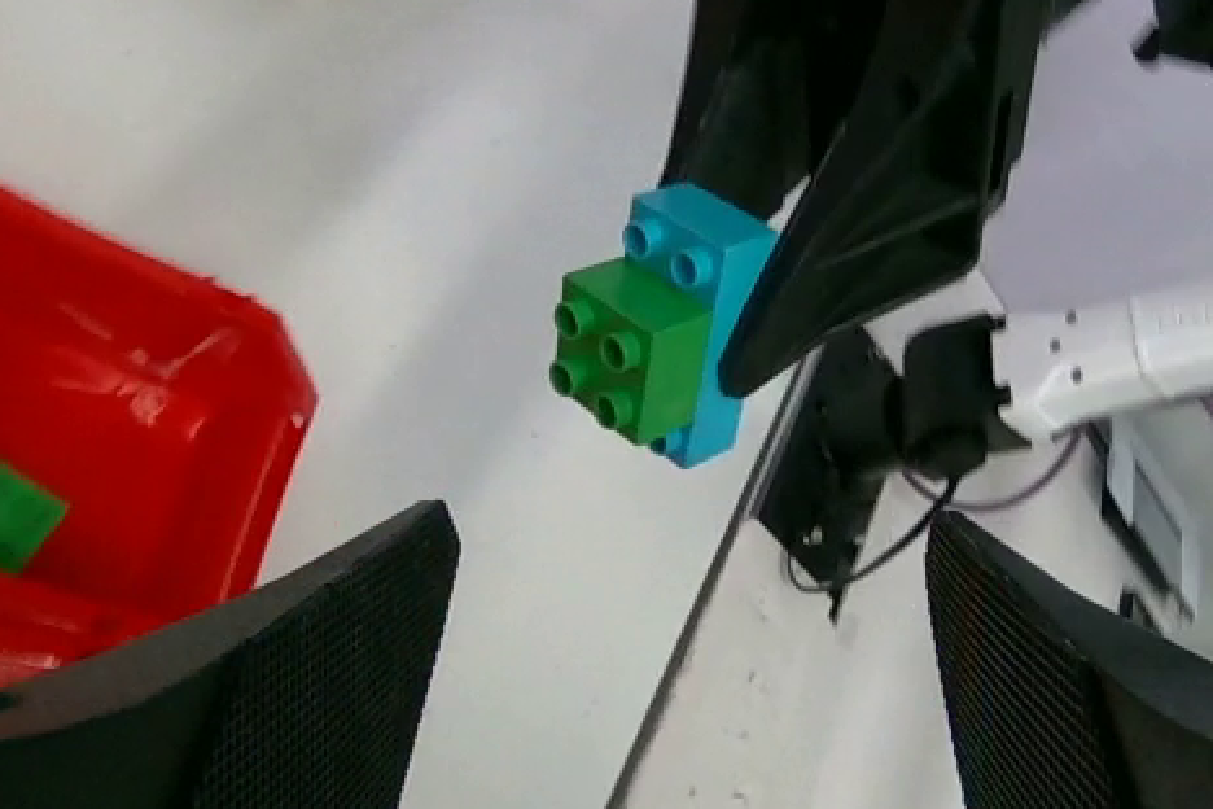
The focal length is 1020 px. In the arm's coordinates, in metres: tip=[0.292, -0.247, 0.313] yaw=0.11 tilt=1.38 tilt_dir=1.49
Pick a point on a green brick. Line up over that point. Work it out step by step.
Green brick: at (633, 333)
Spot straight below the gripper: (74, 696)
Gap right in the image ≈ 0.027 m
Gap up in the image ≈ 0.058 m
Image right, in the arm's axes = (cos(yaw), sin(yaw)) = (cos(0.11), sin(0.11)) = (0.994, 0.110)
Image up, in the arm's axes = (-sin(yaw), cos(yaw)) = (-0.110, 0.994)
Move = gap right · image right + gap up · image up = 0.027 · (0.994, 0.110) + 0.058 · (-0.110, 0.994) = (0.020, 0.061) m
Target = tip + move = (0.292, -0.247) + (0.020, 0.061) = (0.312, -0.186) m
Length of the move = √(0.020² + 0.061²) = 0.064 m
Lined up to begin with (within 0.02 m)? 0.064 ≥ 0.02, so no
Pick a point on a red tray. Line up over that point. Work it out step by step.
Red tray: at (125, 382)
Spot straight below the gripper: (74, 696)
Gap right in the image ≈ -0.013 m, ignoring height (the point only appears right of the landing spot because of the viewpoint)
Gap up in the image ≈ 0.111 m
Image right, in the arm's axes = (cos(yaw), sin(yaw)) = (cos(0.11), sin(0.11)) = (0.994, 0.110)
Image up, in the arm's axes = (-sin(yaw), cos(yaw)) = (-0.110, 0.994)
Move = gap right · image right + gap up · image up = -0.013 · (0.994, 0.110) + 0.111 · (-0.110, 0.994) = (-0.025, 0.109) m
Target = tip + move = (0.292, -0.247) + (-0.025, 0.109) = (0.267, -0.138) m
Length of the move = √((-0.025)² + 0.109²) = 0.112 m
Lined up to begin with (within 0.02 m)? 0.112 ≥ 0.02, so no
